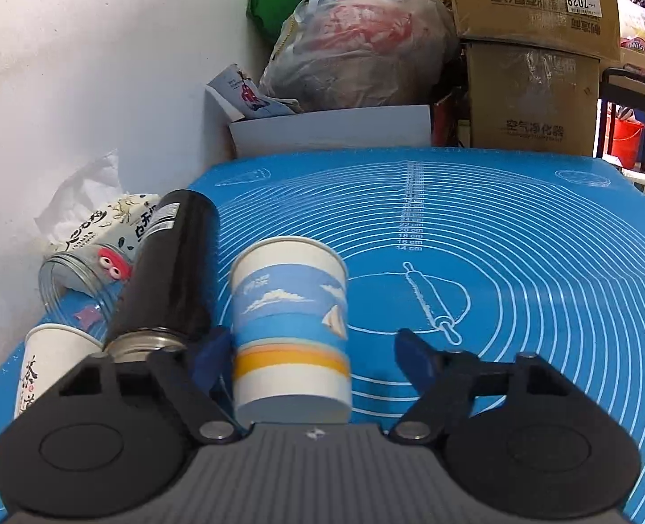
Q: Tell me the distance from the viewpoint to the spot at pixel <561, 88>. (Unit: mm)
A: 376 mm
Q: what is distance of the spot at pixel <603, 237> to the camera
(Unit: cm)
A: 22.6 cm
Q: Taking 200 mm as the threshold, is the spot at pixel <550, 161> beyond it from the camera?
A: yes
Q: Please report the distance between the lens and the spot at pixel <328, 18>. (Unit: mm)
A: 478 mm
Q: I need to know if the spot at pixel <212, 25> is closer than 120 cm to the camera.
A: yes
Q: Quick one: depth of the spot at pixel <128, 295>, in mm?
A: 155 mm
